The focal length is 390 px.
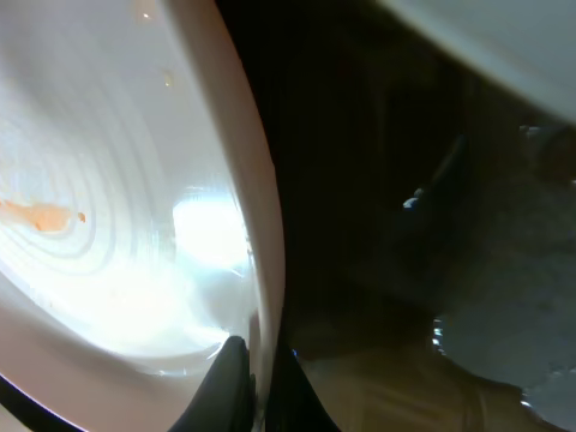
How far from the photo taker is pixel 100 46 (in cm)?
7.8

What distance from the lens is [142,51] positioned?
73 mm

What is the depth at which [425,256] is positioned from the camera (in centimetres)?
7.1

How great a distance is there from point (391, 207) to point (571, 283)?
0.098 feet

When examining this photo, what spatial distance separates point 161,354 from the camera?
12.4 cm

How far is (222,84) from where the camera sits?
0.224 ft

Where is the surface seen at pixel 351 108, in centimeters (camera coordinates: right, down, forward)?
(1.0, -1.7, 6.4)

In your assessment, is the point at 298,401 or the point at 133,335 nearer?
the point at 298,401

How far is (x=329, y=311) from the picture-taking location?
85 millimetres

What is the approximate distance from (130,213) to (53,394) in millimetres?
95

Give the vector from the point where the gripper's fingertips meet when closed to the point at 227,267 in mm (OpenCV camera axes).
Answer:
(-7, -22, -3)

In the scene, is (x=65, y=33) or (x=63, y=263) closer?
(x=65, y=33)

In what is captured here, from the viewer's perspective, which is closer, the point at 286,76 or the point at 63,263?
the point at 286,76

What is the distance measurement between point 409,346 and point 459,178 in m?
0.037

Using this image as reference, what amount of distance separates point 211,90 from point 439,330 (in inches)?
2.43

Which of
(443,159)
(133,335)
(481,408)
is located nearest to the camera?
(443,159)

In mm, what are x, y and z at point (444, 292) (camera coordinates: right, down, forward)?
(28, 14, 72)

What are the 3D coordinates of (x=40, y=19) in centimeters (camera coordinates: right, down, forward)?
(-5.5, -4.4, 8.2)

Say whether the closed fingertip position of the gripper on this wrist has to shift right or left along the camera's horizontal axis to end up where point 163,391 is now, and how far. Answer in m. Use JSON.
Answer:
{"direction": "left", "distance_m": 0.034}

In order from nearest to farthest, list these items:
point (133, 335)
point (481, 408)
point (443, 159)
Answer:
1. point (443, 159)
2. point (481, 408)
3. point (133, 335)

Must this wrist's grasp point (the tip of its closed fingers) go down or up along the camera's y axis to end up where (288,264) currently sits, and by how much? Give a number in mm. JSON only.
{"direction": "up", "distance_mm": 24}

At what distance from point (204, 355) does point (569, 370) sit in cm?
8.6

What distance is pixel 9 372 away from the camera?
0.146 metres

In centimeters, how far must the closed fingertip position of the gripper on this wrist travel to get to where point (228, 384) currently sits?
2.6

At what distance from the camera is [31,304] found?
0.150m

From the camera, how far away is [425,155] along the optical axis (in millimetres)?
64
